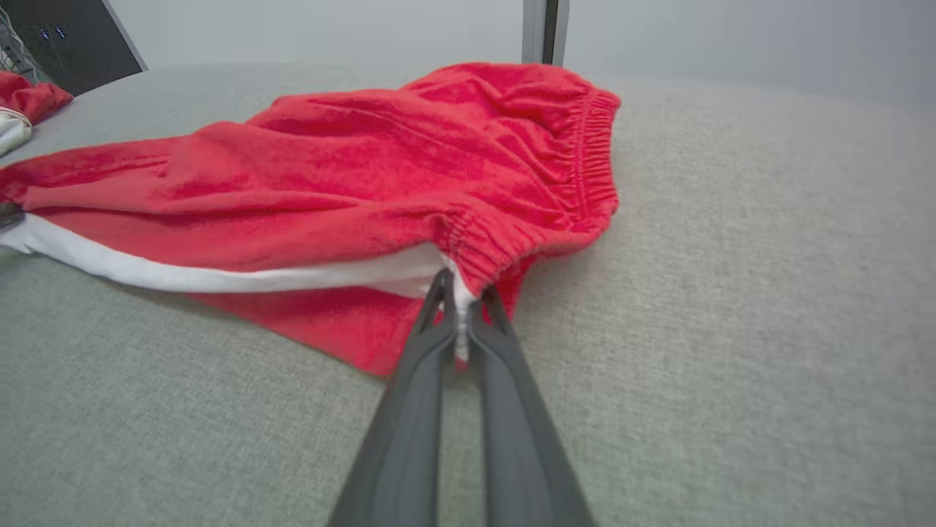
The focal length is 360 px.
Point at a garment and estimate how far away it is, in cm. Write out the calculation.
Pixel: (294, 214)
Edge pixels: (105, 276), (613, 184)
Size in the image = √((613 − 105)² + (276 − 184)²) = 516 px
Physical size ≈ 24.2 cm
Depth = focal length × physical size ÷ size in the image = 360 × 24.2 ÷ 516 = 16.9 cm
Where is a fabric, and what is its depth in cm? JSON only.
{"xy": [726, 334], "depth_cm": 12.7}
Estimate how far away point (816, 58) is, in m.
0.479
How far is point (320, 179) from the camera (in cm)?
16.3
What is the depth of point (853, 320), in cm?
12.7
